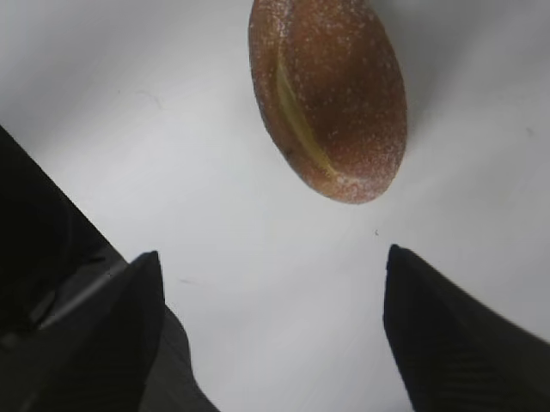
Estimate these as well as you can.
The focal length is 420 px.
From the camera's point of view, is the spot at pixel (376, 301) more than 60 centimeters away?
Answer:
no
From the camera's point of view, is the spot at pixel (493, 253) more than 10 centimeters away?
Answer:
yes
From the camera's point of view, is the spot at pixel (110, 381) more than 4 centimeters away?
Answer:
yes
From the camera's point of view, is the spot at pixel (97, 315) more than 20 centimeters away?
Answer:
no
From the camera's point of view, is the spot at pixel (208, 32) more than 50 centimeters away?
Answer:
no
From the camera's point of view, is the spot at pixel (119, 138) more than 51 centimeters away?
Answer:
no
